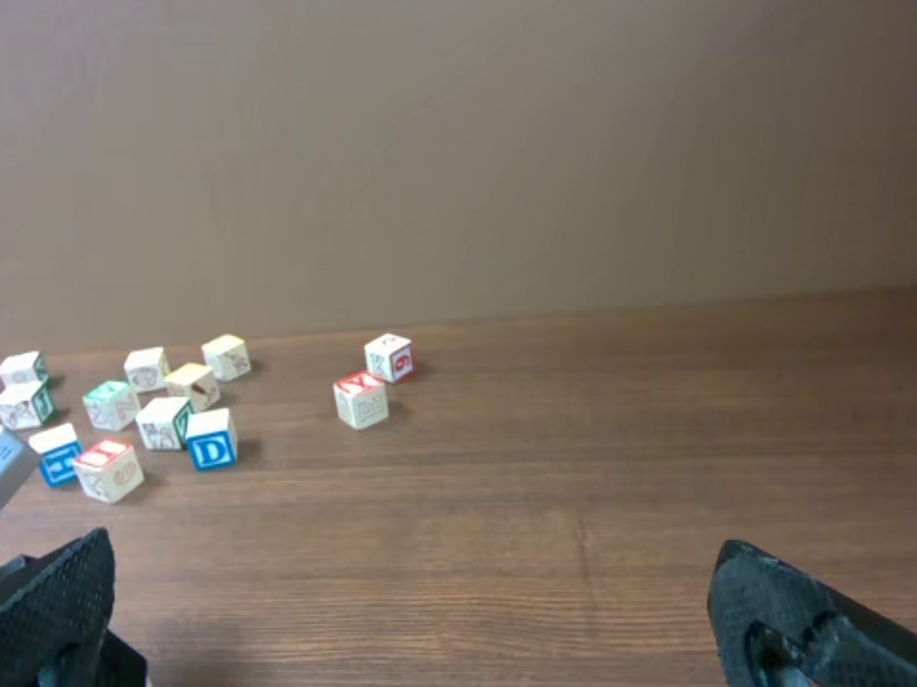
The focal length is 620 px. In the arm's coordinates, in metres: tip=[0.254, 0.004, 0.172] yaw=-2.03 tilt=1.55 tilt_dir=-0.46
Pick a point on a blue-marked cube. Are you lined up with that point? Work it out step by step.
Blue-marked cube: at (213, 430)
Going straight down, the gripper lands: below the picture
Error right in the picture ≈ -0.158 m
Error up in the picture ≈ 0.295 m
Picture right, in the arm's axes = (cos(yaw), sin(yaw)) = (cos(-2.03), sin(-2.03)) = (-0.443, -0.896)
Picture up, in the arm's axes = (-sin(yaw), cos(yaw)) = (0.896, -0.443)
Move = error right × picture right + error up × picture up = -0.158 × (-0.443, -0.896) + 0.295 × (0.896, -0.443) = (0.334, 0.011) m
New position = tip + move = (0.254, 0.004) + (0.334, 0.011) = (0.588, 0.015) m
Distance to move = √(0.334² + 0.011²) = 0.334 m
Lined up (within 0.02 m)? 0.334 ≥ 0.02, so no
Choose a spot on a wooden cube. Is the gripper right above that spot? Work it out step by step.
Wooden cube: at (106, 466)
Going straight down, the gripper lands: below the picture
Error right in the picture ≈ -0.224 m
Error up in the picture ≈ 0.266 m
Picture right, in the arm's axes = (cos(yaw), sin(yaw)) = (cos(-2.03), sin(-2.03)) = (-0.443, -0.896)
Picture up, in the arm's axes = (-sin(yaw), cos(yaw)) = (0.896, -0.443)
Move = error right × picture right + error up × picture up = -0.224 × (-0.443, -0.896) + 0.266 × (0.896, -0.443) = (0.338, 0.083) m
New position = tip + move = (0.254, 0.004) + (0.338, 0.083) = (0.592, 0.087) m
Distance to move = √(0.338² + 0.083²) = 0.348 m
Lined up (within 0.02 m)? 0.348 ≥ 0.02, so no
